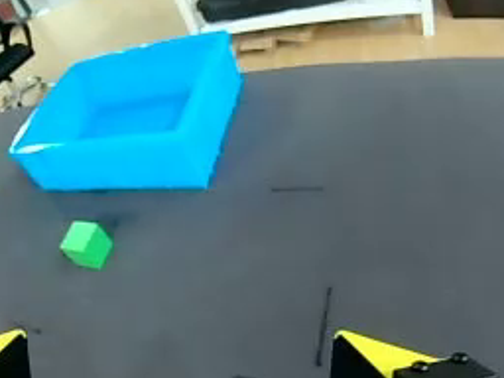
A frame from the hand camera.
Would the green cube go between two walls 3 inches apart? Answer yes or no. Answer: yes
What's the as-the-crow-flies distance from the blue box located at [128, 140] to the green cube located at [85, 245]? Answer: Straight-line distance, the blue box to the green cube: 3.9 inches.
how far away is the blue box from the camera in this shot Answer: From where the picture was taken, the blue box is about 14.1 inches away.
What's the depth to the green cube? Answer: The green cube is at a depth of 14.1 inches.
